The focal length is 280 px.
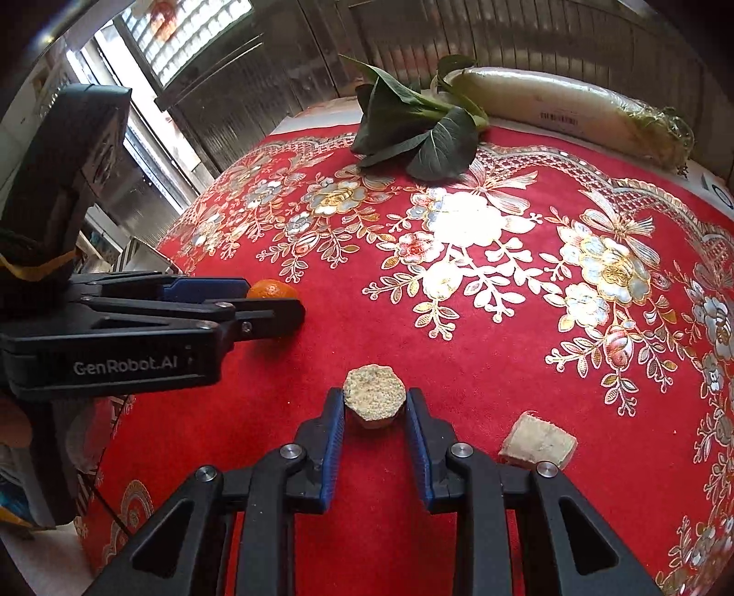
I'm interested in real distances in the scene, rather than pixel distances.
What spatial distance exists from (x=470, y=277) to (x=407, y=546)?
0.14 meters

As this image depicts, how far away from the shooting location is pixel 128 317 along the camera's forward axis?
0.215 feet

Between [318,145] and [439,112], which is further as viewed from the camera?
[318,145]

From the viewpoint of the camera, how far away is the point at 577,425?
9.7 centimetres

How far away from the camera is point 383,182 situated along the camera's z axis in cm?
21.3

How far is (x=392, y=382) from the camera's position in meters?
0.12

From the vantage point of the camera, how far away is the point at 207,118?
0.67 meters

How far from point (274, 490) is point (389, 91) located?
10.53 inches

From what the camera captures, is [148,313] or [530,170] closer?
[148,313]

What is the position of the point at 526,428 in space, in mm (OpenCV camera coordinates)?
(59, 38, 89)

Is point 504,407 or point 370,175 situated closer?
point 504,407

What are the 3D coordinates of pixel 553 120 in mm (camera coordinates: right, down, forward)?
(188, -210, 183)

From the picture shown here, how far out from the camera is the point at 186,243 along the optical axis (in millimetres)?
283

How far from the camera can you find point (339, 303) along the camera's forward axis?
16.7cm

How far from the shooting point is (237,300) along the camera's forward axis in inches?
4.60

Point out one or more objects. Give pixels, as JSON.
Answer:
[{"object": "long white radish", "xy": [573, 107]}]

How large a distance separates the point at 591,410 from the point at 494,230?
0.395 feet

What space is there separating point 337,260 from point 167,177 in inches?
78.09
